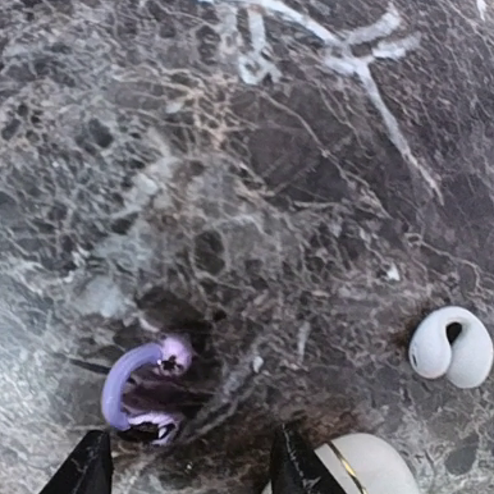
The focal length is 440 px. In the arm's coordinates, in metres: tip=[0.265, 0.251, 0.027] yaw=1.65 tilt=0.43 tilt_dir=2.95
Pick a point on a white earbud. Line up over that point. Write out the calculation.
White earbud: pixel (452, 347)
Where the gripper would land: (184, 423)
Error right in the image ≈ 0.079 m
Error up in the image ≈ 0.016 m
Image right, in the arm's axes = (cos(yaw), sin(yaw)) = (cos(1.65), sin(1.65)) = (-0.079, 0.997)
Image up, in the arm's axes = (-sin(yaw), cos(yaw)) = (-0.997, -0.079)
Move = error right × image right + error up × image up = 0.079 × (-0.079, 0.997) + 0.016 × (-0.997, -0.079) = (-0.022, 0.077) m
New position = tip + move = (0.265, 0.251) + (-0.022, 0.077) = (0.243, 0.328) m
Distance to move = √((-0.022)² + 0.077²) = 0.080 m
Already lined up (within 0.02 m)? 0.080 ≥ 0.02, so no
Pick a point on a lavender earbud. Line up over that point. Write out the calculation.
Lavender earbud: pixel (114, 392)
Where the gripper would land: (184, 423)
Error right in the image ≈ -0.018 m
Error up in the image ≈ 0.011 m
Image right, in the arm's axes = (cos(yaw), sin(yaw)) = (cos(1.65), sin(1.65)) = (-0.079, 0.997)
Image up, in the arm's axes = (-sin(yaw), cos(yaw)) = (-0.997, -0.079)
Move = error right × image right + error up × image up = -0.018 × (-0.079, 0.997) + 0.011 × (-0.997, -0.079) = (-0.010, -0.019) m
New position = tip + move = (0.265, 0.251) + (-0.010, -0.019) = (0.255, 0.232) m
Distance to move = √((-0.010)² + (-0.019)²) = 0.021 m
Already lined up (within 0.02 m)? 0.021 ≥ 0.02, so no
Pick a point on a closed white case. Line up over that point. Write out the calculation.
Closed white case: pixel (369, 484)
Where the gripper would land: (184, 423)
Error right in the image ≈ 0.045 m
Error up in the image ≈ -0.014 m
Image right, in the arm's axes = (cos(yaw), sin(yaw)) = (cos(1.65), sin(1.65)) = (-0.079, 0.997)
Image up, in the arm's axes = (-sin(yaw), cos(yaw)) = (-0.997, -0.079)
Move = error right × image right + error up × image up = 0.045 × (-0.079, 0.997) + (-0.014) × (-0.997, -0.079) = (0.010, 0.046) m
New position = tip + move = (0.265, 0.251) + (0.010, 0.046) = (0.275, 0.297) m
Distance to move = √(0.010² + 0.046²) = 0.047 m
Already lined up (within 0.02 m)? 0.047 ≥ 0.02, so no
